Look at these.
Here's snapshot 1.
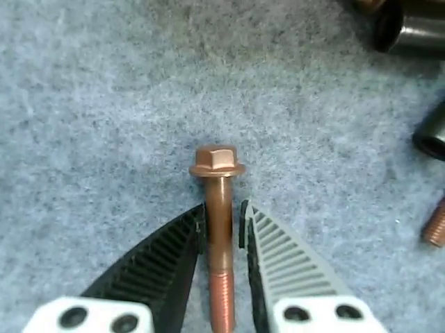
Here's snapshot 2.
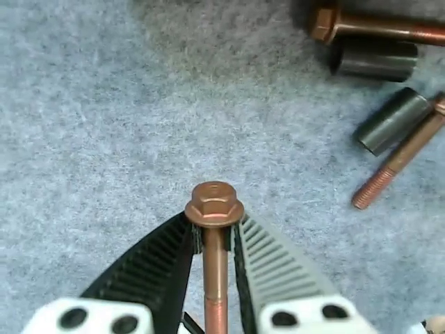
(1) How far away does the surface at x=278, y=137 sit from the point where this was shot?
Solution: 16.9 centimetres
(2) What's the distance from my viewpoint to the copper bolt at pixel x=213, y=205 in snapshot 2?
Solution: 11.1 centimetres
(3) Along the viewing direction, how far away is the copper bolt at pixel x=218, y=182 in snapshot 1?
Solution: 10.8 centimetres
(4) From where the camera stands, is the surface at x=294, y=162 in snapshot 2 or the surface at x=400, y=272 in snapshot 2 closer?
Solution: the surface at x=294, y=162 in snapshot 2
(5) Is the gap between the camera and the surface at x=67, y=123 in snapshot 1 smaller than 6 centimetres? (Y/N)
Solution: N
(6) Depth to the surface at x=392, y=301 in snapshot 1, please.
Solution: 13.0 centimetres
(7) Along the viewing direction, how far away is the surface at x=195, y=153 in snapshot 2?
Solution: 17.3 centimetres
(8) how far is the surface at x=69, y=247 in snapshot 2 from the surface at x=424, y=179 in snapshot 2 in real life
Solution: 21.8 centimetres
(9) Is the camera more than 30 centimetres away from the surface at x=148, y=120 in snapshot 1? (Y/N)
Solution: N
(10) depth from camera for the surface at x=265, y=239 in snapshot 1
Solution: 10.0 centimetres
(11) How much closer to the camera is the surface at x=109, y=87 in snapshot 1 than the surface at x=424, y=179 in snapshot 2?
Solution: 6.6 centimetres
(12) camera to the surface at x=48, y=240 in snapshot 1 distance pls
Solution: 11.4 centimetres
